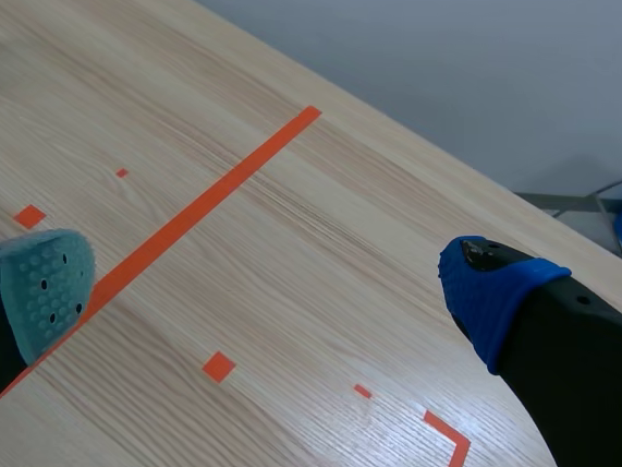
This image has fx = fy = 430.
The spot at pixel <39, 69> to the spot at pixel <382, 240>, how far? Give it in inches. Somewhere around 16.8 in.
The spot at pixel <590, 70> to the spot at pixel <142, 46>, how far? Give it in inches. Somewhere around 43.8 in.
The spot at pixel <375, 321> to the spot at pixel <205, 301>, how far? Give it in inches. Somewhere around 6.1 in.
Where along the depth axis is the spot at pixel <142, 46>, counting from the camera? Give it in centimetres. The depth is 53.1 cm.
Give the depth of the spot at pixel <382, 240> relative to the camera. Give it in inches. It's about 17.7 in away.
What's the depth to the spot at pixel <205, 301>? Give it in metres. It's about 0.365 m away.
